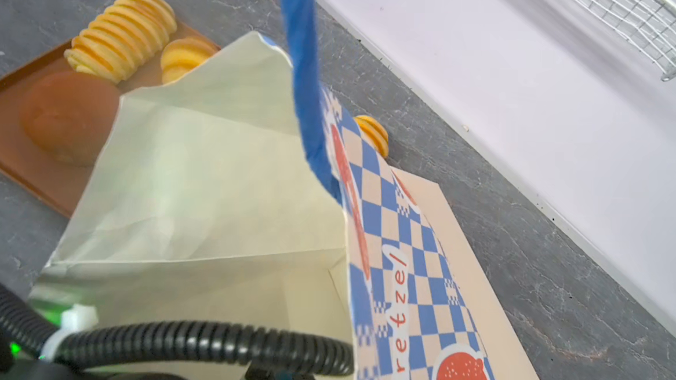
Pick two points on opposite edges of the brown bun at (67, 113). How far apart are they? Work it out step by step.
True size: about 8.5 cm
Edge pixels: (53, 157), (81, 73)
Size in pixels = sqrt((81 - 53)^2 + (157 - 73)^2) = 89 px
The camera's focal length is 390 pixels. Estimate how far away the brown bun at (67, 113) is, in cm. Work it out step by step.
Distance from the camera = focal length * true size / size in pixels = 390 * 8.5 / 89 = 37.2 cm
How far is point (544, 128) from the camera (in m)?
0.54
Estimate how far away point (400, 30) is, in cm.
60.3
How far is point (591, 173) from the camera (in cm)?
52.7
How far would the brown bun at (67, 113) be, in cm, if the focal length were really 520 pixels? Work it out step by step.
Distance from the camera = focal length * true size / size in pixels = 520 * 8.5 / 89 = 49.7 cm
